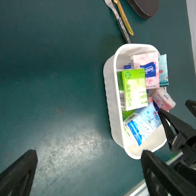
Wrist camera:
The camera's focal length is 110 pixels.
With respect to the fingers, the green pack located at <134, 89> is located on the right.
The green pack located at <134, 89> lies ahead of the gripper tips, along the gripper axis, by 5 inches.
